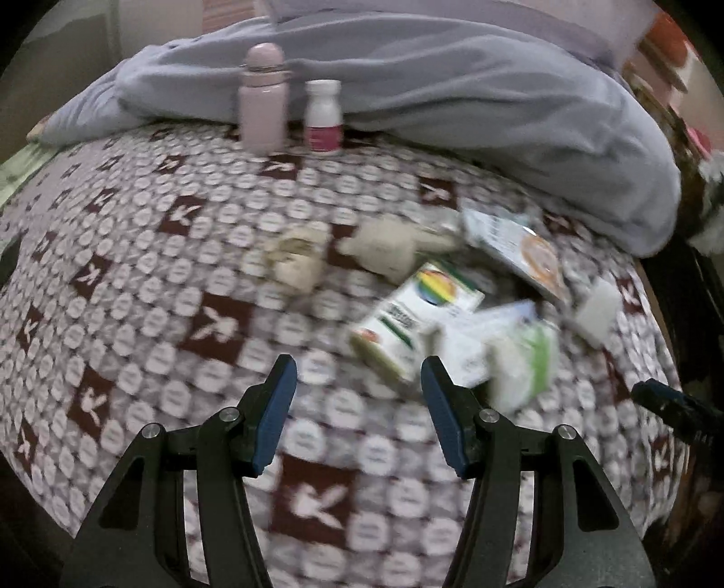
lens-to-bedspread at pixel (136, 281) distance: 211 mm
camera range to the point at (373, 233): 215 mm
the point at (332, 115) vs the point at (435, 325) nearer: the point at (435, 325)
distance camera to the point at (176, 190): 286 mm
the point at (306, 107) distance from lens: 312 mm
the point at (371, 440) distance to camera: 167 mm
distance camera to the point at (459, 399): 86 mm
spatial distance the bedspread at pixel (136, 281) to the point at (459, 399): 286 mm
